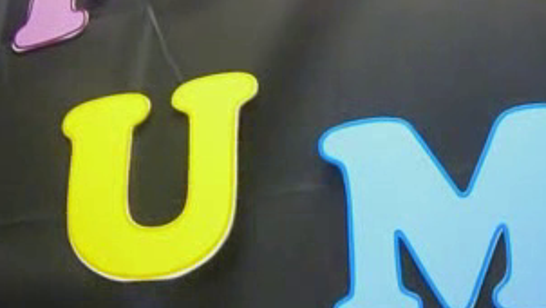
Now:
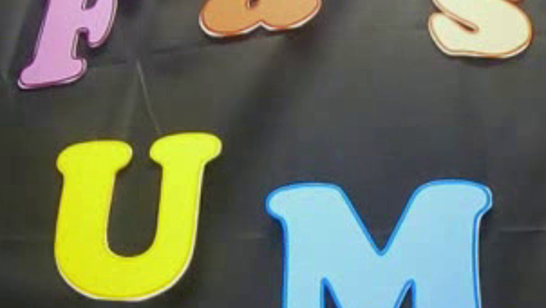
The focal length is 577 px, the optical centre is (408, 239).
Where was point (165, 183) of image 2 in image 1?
[193, 136]
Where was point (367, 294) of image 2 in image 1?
[451, 244]
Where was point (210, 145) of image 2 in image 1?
[244, 86]
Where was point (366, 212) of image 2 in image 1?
[440, 148]
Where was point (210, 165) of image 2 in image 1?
[246, 109]
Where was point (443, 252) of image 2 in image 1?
[537, 188]
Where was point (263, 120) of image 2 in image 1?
[304, 53]
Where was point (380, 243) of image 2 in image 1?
[461, 183]
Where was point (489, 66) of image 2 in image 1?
out of view
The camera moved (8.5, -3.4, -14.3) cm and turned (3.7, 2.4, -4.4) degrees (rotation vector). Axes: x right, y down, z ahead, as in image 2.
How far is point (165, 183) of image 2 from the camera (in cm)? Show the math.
In image 1: (193, 136)
Lens distortion: too large to triangulate
Depth by eye: about 89.0 cm
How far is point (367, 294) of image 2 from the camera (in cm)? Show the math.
In image 1: (451, 244)
Lens distortion: too large to triangulate
Depth by eye: about 85.9 cm
